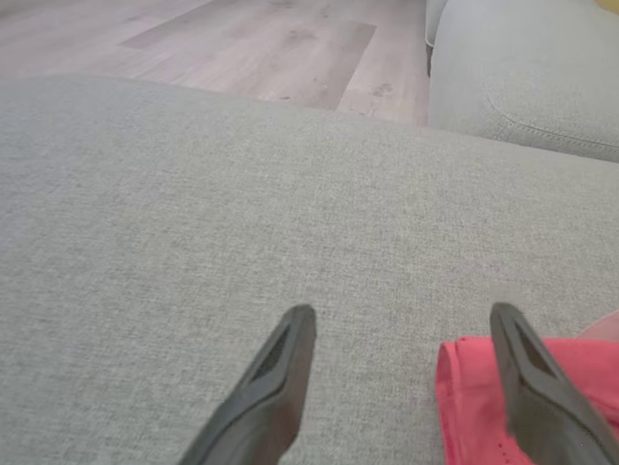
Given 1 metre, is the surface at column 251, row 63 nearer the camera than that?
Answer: no
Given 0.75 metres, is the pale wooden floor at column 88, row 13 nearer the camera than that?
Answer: no
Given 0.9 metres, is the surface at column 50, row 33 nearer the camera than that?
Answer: no
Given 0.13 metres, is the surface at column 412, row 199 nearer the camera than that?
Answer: no
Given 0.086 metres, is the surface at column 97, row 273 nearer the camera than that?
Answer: no
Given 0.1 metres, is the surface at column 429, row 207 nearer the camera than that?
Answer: no
